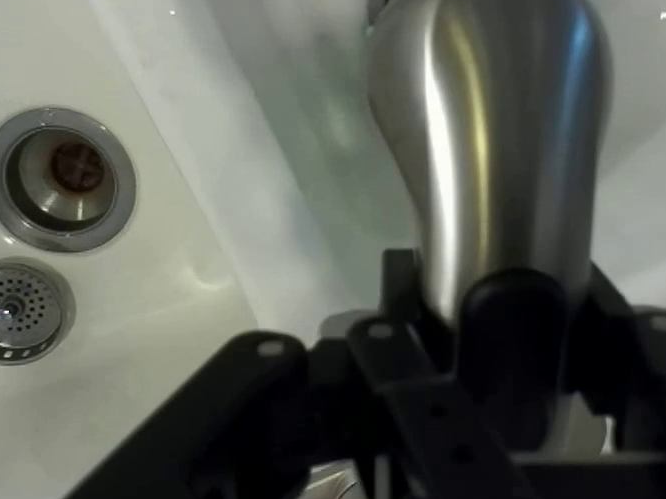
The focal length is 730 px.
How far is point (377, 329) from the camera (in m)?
0.126
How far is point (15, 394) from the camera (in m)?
0.576
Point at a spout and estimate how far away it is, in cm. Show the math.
Location: (489, 119)
Edges: (392, 155), (608, 105)
Size in pixels = sqrt((608 - 392)^2 + (155 - 105)^2) = 222 px
Physical size: about 4.4 cm
Distance = focal length * physical size / size in pixels = 730 * 4.4 / 222 = 14.5 cm
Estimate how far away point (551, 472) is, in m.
0.094
